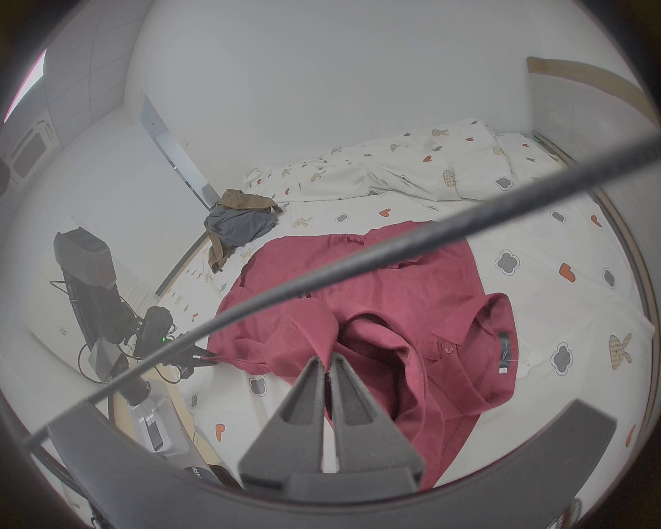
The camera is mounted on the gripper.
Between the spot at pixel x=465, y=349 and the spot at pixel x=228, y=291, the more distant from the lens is the spot at pixel x=228, y=291.
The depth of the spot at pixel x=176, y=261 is 246.4 centimeters.
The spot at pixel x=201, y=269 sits 84.4 centimeters from the camera.
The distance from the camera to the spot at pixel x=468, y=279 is 26.2 centimeters.
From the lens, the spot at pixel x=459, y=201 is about 39.8 centimeters away.
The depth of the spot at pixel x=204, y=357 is 34.7 centimeters.
